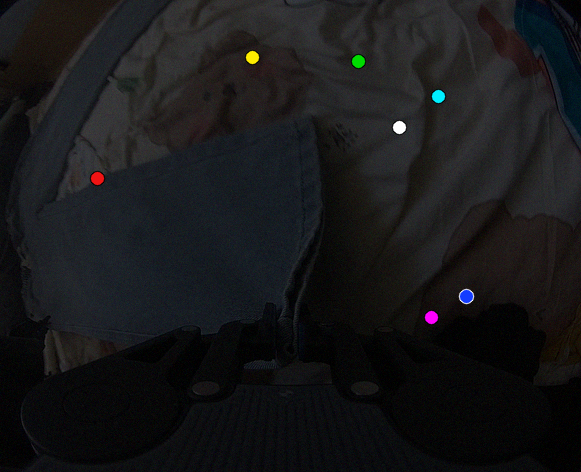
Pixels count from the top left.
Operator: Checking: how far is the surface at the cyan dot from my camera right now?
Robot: 179 mm
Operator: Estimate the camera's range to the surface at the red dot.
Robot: 326 mm
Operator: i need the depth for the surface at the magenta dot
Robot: 201 mm
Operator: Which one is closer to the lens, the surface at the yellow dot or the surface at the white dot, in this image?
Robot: the surface at the white dot
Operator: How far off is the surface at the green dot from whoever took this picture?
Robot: 199 mm
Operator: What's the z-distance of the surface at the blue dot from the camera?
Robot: 189 mm
